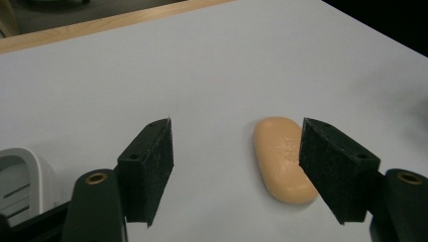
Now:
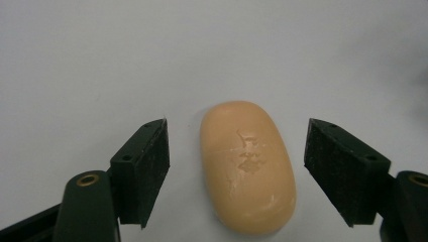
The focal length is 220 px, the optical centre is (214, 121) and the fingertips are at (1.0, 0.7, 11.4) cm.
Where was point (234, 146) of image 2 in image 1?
[280, 144]
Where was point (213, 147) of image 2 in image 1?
[266, 144]
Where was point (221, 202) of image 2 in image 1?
[273, 179]
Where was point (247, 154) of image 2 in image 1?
[289, 150]
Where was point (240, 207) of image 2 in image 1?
[286, 183]
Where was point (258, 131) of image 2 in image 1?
[295, 136]
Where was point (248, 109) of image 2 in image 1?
[287, 121]
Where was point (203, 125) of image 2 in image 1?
[256, 131]
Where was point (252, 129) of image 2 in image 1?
[291, 135]
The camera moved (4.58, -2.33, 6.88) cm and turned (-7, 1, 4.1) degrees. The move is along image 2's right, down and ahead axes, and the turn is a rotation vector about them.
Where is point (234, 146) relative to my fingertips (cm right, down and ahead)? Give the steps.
In image 1: (280, 144)
Lens distortion: small
Without the rotation = (280, 144) rotated by (7, -1, -4.1) degrees = (276, 112)
Shift in x = 276 - 234 = 42 px
Pixels from centre = 276 - 214 = 62 px
Depth = (focal length × move right - pixels from centre × move ahead) / shift = (220 × 4.58 - 62 × 6.88) / 42 = (1007.6 - 426.56) / 42 = 581.04 / 42 = 13.8 cm
Right of the camera = (x - centre x) × depth / focal length = (234 - 214) × 13.8 / 220 = 1.3 cm
Down from the camera = (y - centre y) × depth / focal length = (146 - 121) × 13.8 / 220 = 1.6 cm
From the fingertips = (right, down, depth) - fingertips = (1.3, 1.6, 13.8) - (1.0, 0.7, 11.4) = (0.3, 0.9, 2.4) cm
Between the fingers? no
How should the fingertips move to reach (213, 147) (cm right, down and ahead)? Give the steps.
In image 1: (266, 144)
Lens distortion: small
Without the rotation = (266, 144) rotated by (7, -1, -4.1) degrees = (262, 113)
Shift in x = 262 - 213 = 49 px
Pixels from centre = 262 - 214 = 48 px
Depth = (focal length × move right - pixels from centre × move ahead) / shift = (220 × 4.58 - 48 × 6.88) / 49 = (1007.6 - 330.24) / 49 = 677.36 / 49 = 13.8 cm
Right of the camera = (x - centre x) × depth / focal length = (213 - 214) × 13.8 / 220 = -0.1 cm
Down from the camera = (y - centre y) × depth / focal length = (147 - 121) × 13.8 / 220 = 1.6 cm
From the fingertips = (right, down, depth) - fingertips = (-0.1, 1.6, 13.8) - (1.0, 0.7, 11.4) = (-1.1, 0.9, 2.4) cm
Between the fingers? no
